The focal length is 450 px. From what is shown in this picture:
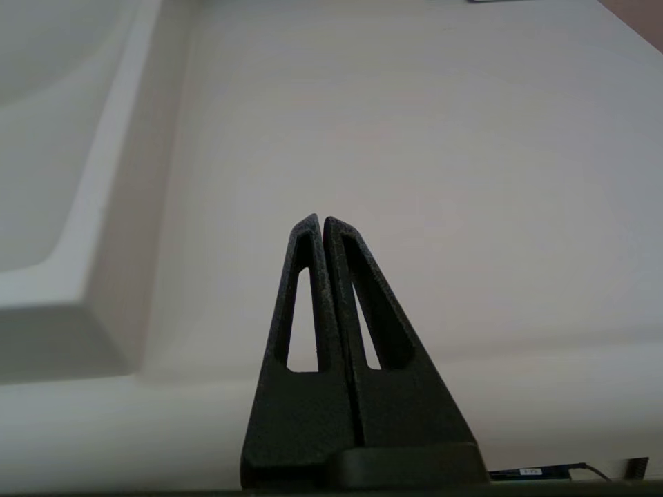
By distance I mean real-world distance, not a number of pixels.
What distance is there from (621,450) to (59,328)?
0.223m

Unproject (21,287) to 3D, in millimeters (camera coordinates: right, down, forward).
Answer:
(-107, 14, 144)

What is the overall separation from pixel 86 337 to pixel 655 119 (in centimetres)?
35.4

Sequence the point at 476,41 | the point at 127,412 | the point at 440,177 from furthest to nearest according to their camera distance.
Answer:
the point at 476,41 → the point at 440,177 → the point at 127,412

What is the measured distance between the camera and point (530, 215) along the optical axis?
9.98 inches

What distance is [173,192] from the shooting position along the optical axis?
0.855 ft

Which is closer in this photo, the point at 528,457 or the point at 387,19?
the point at 528,457

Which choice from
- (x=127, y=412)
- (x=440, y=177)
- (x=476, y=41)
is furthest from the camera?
(x=476, y=41)

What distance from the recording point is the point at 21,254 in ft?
0.840

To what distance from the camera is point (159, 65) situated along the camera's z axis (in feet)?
0.869

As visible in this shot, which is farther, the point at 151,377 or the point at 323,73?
the point at 323,73

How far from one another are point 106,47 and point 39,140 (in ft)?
0.308

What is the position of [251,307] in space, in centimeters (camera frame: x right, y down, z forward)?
(-4.0, 2.9, 21.4)

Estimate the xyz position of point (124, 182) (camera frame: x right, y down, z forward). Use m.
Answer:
(-0.094, -0.030, 0.194)

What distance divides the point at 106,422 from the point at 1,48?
34.4 cm

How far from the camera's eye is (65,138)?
32.7cm

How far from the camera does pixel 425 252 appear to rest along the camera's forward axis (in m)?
0.237

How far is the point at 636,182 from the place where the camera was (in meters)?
0.270

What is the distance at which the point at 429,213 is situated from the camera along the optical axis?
0.830 feet

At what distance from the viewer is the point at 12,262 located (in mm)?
254

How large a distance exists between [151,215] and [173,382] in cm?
9.3

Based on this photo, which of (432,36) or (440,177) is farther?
(432,36)

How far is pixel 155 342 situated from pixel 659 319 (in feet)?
0.765
